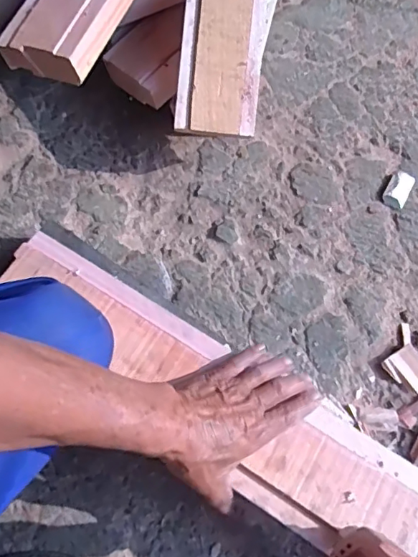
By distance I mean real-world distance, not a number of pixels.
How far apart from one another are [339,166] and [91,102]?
0.404m

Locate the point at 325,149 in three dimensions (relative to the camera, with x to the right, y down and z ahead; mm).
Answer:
(181, -202, 794)

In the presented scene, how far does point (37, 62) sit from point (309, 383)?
1.638 feet

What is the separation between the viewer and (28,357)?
1.152 ft

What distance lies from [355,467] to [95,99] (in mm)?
631

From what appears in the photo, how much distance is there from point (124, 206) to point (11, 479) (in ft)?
1.354

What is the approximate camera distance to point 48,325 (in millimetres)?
439

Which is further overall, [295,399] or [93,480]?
[93,480]

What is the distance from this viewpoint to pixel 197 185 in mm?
775

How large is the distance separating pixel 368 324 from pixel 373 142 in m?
0.290

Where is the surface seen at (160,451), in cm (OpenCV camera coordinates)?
(-4.0, 13.8, 44.5)

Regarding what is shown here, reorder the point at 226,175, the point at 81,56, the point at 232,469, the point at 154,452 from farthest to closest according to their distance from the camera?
1. the point at 226,175
2. the point at 81,56
3. the point at 232,469
4. the point at 154,452

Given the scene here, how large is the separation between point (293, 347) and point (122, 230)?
28.6 centimetres

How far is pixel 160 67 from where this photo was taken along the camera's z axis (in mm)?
713

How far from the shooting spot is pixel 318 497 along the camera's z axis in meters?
0.521

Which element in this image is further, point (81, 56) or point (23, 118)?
point (23, 118)

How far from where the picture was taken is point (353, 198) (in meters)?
0.768

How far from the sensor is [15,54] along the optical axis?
62.7 cm

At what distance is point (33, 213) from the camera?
746mm

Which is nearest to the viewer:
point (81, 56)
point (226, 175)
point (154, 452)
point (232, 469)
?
point (154, 452)

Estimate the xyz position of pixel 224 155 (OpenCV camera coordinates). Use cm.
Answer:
(2.3, -19.2, 78.7)

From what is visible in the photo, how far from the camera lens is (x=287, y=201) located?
767 millimetres

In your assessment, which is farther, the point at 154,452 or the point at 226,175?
the point at 226,175
